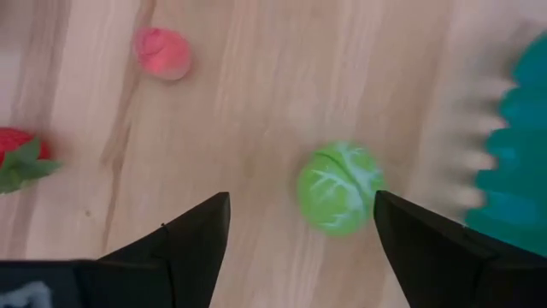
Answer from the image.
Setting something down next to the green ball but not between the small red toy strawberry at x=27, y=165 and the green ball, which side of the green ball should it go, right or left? right
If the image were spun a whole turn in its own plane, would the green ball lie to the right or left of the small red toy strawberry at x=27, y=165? right
